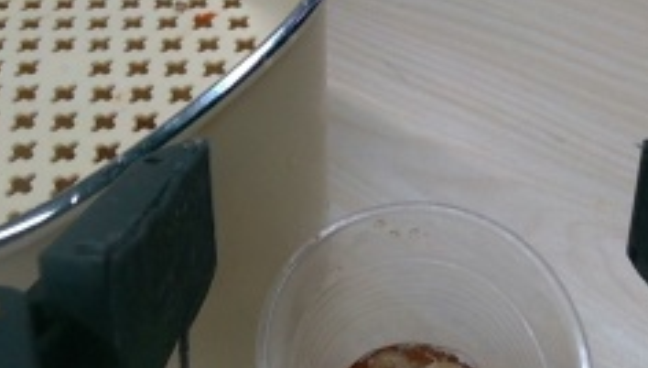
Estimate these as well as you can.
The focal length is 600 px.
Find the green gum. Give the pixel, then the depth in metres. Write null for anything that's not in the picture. null
